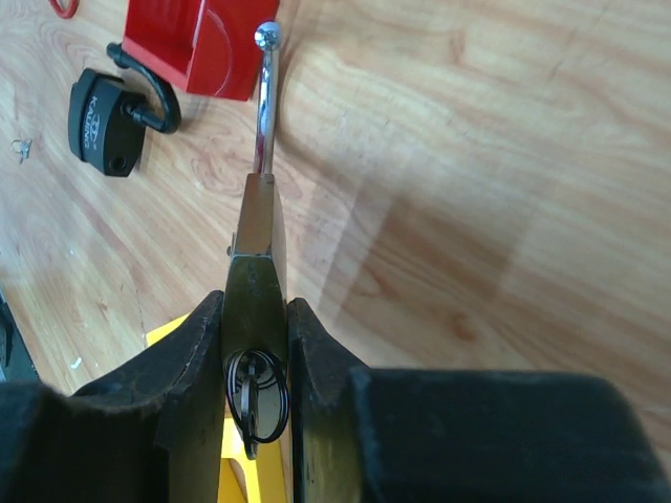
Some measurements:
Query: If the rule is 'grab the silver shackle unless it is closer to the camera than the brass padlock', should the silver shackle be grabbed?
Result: yes
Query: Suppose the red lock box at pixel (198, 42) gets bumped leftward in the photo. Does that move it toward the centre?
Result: no
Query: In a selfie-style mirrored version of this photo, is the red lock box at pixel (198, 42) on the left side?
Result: no
